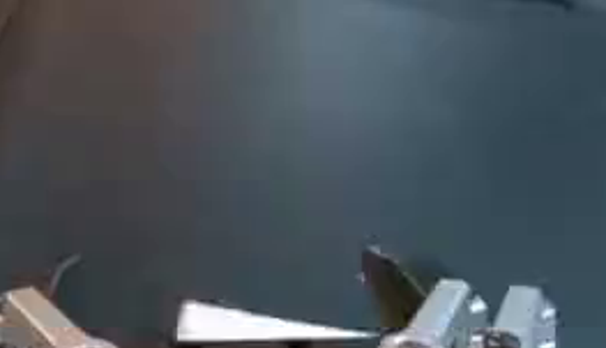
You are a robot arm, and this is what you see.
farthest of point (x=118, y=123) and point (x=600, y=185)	point (x=600, y=185)
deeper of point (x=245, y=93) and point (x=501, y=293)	point (x=245, y=93)
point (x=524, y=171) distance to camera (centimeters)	40.2
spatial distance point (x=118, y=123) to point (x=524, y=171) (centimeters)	20.3
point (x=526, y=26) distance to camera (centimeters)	54.4
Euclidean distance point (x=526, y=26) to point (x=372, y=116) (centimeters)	19.2
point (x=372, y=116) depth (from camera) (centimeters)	41.0
